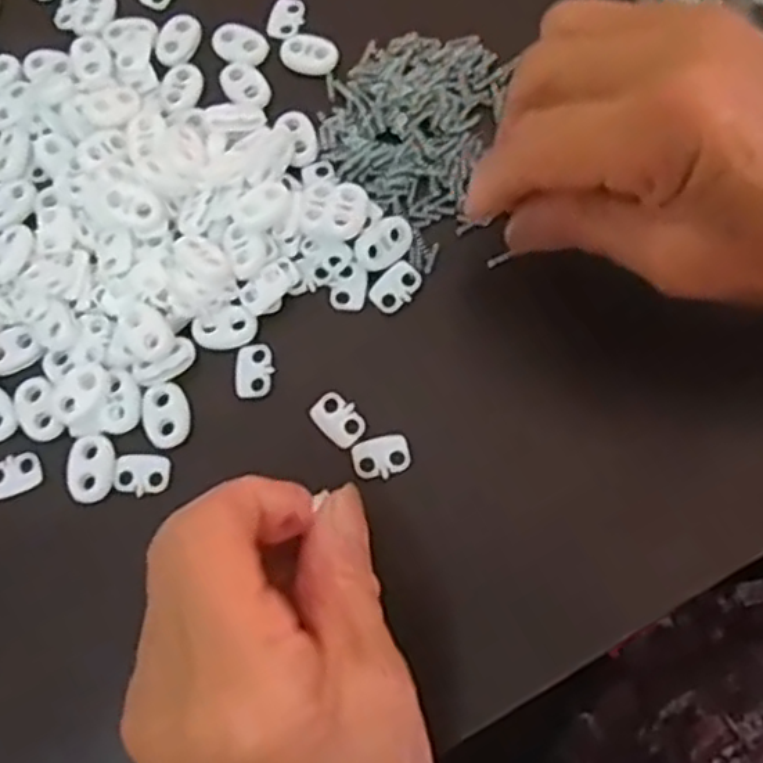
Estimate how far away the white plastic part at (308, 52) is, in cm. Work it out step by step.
Opposite edges: (279, 55), (339, 55)
Actual span: about 2.3 cm
Span in pixels = 339 - 279 = 60 px
Focal length: about 850 px
Distance from the camera = focal length * actual span / span in pixels = 850 * 2.3 / 60 = 32.6 cm
